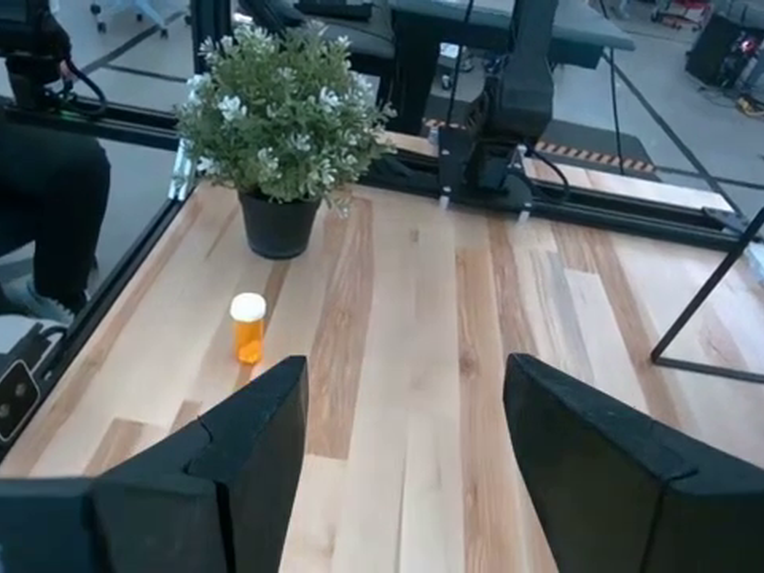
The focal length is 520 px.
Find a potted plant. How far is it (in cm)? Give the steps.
Pixel: (280, 116)
Edges: (208, 177), (358, 75)
Size in the image = sqrt((358 - 208)**2 + (177 - 75)**2) = 181 px
Actual size ~ 16.1 cm
Depth = focal length * actual size / size in the image = 520 * 16.1 / 181 = 46.3 cm
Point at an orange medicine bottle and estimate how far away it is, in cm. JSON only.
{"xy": [249, 304], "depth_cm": 40.8}
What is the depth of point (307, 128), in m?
0.44
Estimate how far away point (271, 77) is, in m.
0.43
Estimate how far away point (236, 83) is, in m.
0.43
